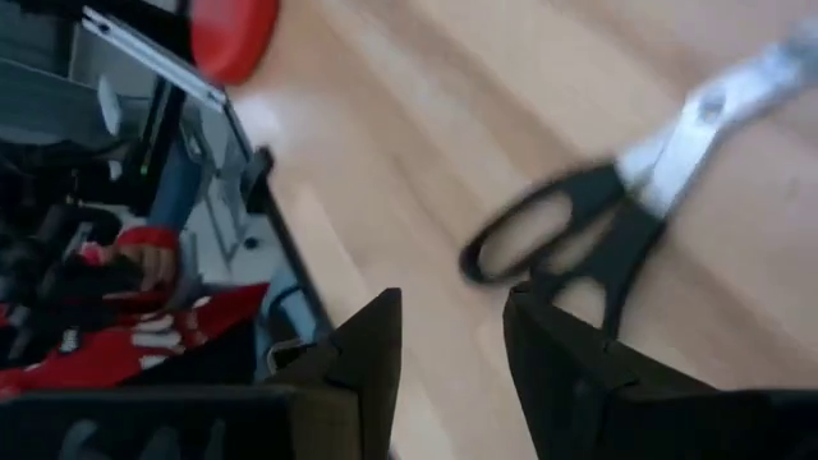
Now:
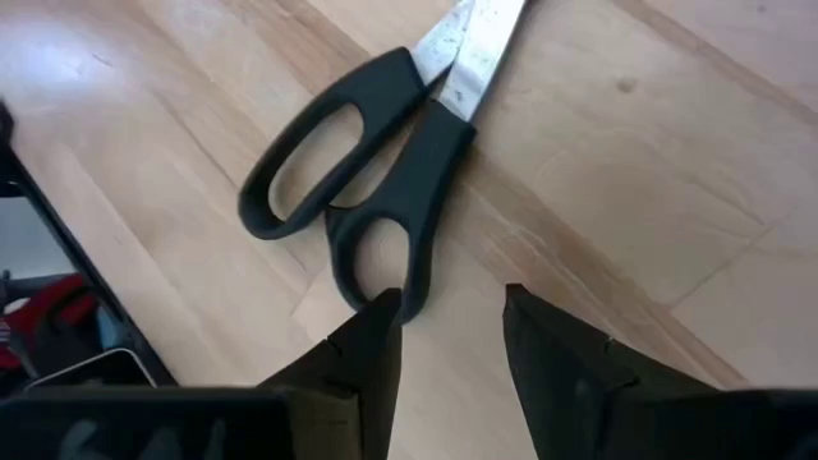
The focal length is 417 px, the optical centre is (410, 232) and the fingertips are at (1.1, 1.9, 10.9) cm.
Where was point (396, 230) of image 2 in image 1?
[594, 289]
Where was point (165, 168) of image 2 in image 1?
[388, 214]
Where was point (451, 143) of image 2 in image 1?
[647, 233]
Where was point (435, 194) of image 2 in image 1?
[630, 269]
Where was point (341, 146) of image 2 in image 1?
[552, 225]
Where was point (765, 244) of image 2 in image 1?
out of view
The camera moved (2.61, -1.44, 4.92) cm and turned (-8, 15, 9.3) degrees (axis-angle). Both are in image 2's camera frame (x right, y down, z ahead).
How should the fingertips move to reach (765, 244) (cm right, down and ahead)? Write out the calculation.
In image 1: out of view, so can't triangulate
Estimated depth ≈ 8.8 cm
Right of the camera = (x - centre x) × depth / focal length = (765 - 410) × 8.8 / 417 = 7.5 cm
Down from the camera = (y - centre y) × depth / focal length = (244 - 232) × 8.8 / 417 = 0.3 cm
Offset = (right, down, depth) - fingertips = (7.5, 0.3, 8.8) - (1.1, 1.9, 10.9) = (6.4, -1.6, -2.1) cm
Between the fingers? no
